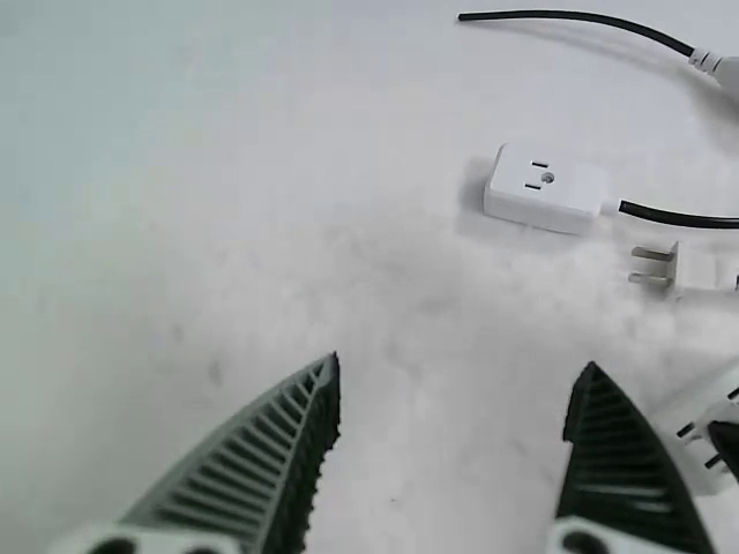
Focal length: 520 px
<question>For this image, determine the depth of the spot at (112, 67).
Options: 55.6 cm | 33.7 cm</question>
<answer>33.7 cm</answer>
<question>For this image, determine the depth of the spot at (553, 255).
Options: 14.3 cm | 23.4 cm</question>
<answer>23.4 cm</answer>
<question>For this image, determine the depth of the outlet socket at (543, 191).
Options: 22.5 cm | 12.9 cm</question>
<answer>22.5 cm</answer>
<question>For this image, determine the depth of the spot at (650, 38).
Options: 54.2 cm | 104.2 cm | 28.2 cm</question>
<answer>28.2 cm</answer>
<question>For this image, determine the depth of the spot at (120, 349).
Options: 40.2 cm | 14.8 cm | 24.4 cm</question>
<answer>24.4 cm</answer>
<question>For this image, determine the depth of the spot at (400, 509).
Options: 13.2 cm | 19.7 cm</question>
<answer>19.7 cm</answer>
